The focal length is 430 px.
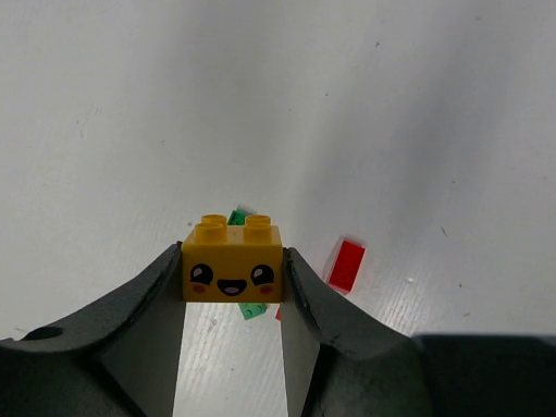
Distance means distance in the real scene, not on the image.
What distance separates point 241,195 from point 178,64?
10.7 cm

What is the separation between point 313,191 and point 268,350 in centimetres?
11.9

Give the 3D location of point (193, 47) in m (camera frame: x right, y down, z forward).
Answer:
(-0.063, -0.119, 0.308)

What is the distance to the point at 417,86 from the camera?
0.296 meters

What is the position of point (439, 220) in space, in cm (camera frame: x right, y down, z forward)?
(10.9, 0.8, 29.7)

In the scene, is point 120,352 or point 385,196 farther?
point 385,196

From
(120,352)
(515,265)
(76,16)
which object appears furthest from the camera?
(76,16)

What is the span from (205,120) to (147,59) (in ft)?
0.213

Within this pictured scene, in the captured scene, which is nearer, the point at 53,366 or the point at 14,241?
the point at 53,366

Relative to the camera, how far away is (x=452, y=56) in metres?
0.294

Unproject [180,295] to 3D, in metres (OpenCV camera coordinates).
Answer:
(-0.029, 0.026, 0.125)

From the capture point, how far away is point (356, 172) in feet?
0.986

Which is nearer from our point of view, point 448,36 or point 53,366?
point 53,366

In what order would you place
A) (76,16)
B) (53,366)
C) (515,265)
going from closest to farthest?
(53,366)
(515,265)
(76,16)

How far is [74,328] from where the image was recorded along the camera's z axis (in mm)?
75

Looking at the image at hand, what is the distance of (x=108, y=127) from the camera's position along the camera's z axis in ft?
1.032

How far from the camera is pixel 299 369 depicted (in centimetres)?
8.3

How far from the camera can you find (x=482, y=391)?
3.2 centimetres

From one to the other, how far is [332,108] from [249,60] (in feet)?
0.226

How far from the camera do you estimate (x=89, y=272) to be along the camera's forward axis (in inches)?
12.52

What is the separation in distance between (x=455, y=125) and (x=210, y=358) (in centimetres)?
23.8

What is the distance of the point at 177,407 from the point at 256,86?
0.244 metres

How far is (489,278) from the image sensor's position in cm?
29.5
